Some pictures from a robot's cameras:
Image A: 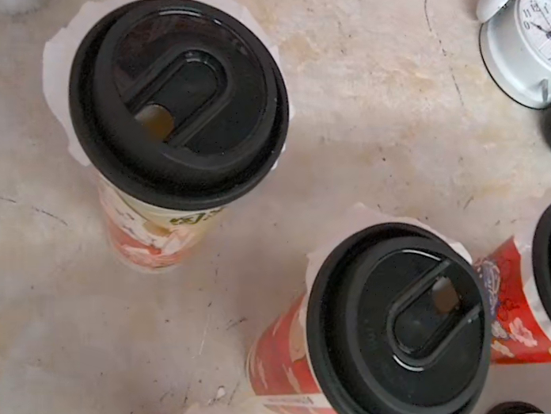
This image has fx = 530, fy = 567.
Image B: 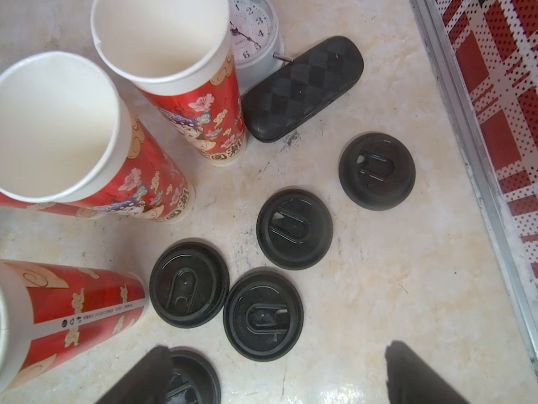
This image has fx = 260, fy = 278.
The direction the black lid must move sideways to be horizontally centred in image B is left.
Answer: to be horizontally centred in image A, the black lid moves right.
